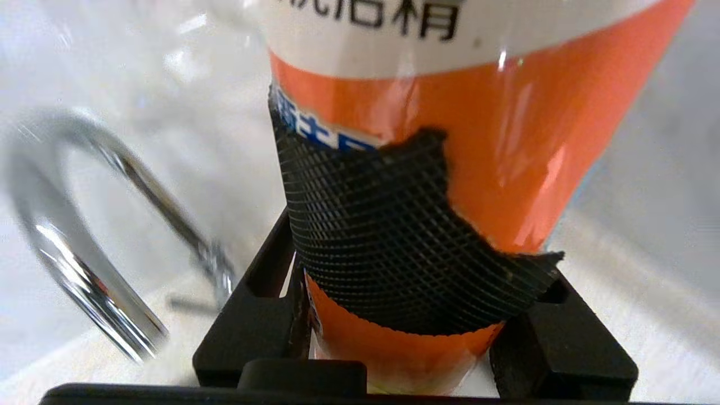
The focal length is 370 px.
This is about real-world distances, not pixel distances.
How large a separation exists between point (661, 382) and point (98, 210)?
1.945 ft

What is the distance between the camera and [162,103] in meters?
0.393

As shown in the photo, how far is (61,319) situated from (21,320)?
0.035m

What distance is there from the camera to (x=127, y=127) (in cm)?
38.5

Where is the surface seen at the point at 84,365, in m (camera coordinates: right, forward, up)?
(-0.353, 0.464, -0.202)

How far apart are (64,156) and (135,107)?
0.084 meters

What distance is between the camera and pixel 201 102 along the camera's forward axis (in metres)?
0.407

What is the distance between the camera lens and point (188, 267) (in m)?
0.472

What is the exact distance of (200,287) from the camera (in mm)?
497

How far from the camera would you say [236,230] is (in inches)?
18.76

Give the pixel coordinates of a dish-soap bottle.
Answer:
[506, 141]

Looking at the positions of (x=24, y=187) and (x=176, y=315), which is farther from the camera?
(x=176, y=315)

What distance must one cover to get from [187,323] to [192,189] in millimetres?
204

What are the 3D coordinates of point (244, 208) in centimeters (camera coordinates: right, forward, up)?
(-14.9, 46.8, -0.2)

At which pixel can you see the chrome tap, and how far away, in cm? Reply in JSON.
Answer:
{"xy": [85, 236], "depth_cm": 39.6}

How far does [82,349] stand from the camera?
458 millimetres

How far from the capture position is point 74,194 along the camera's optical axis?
14.98 inches
